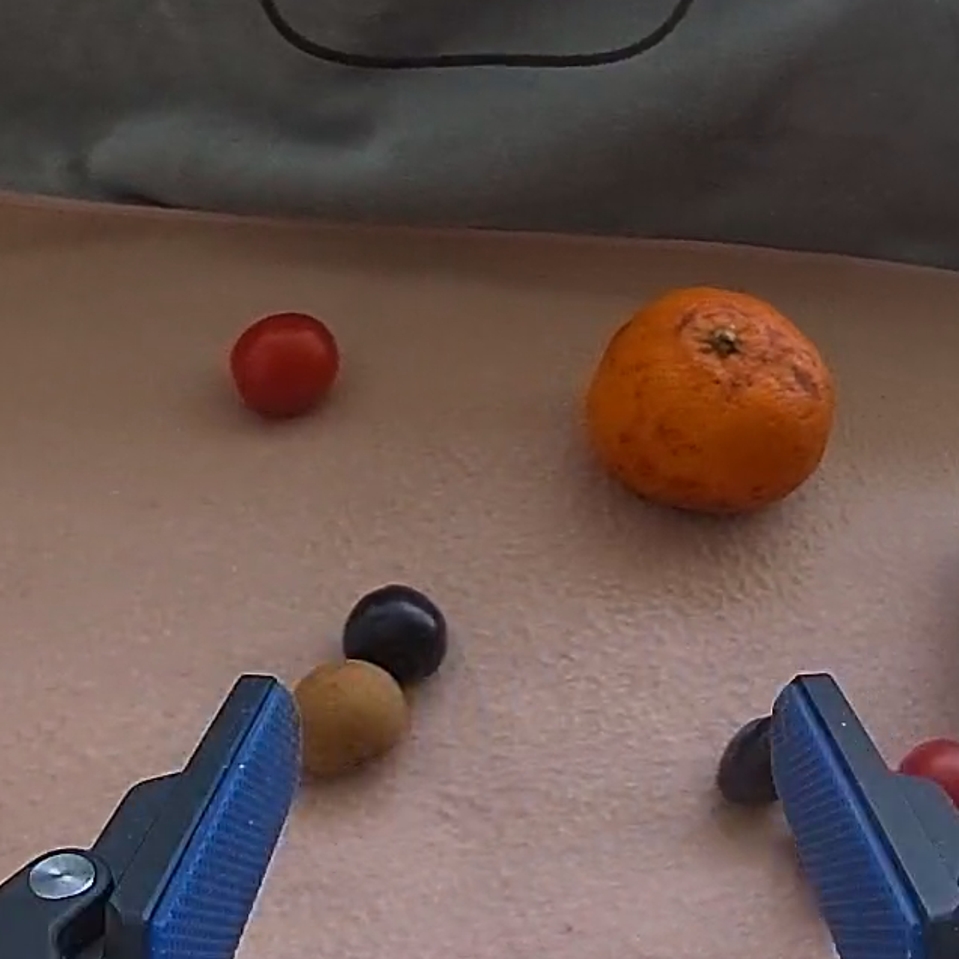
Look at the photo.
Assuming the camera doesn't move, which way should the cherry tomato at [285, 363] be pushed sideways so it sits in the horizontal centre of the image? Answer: right
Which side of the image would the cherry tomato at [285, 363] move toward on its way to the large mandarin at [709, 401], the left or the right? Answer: right
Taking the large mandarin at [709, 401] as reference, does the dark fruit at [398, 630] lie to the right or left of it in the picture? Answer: left
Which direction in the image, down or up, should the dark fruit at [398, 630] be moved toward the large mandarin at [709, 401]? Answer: up
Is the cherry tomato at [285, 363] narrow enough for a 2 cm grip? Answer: no
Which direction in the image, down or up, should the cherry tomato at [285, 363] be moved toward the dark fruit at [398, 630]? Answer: down
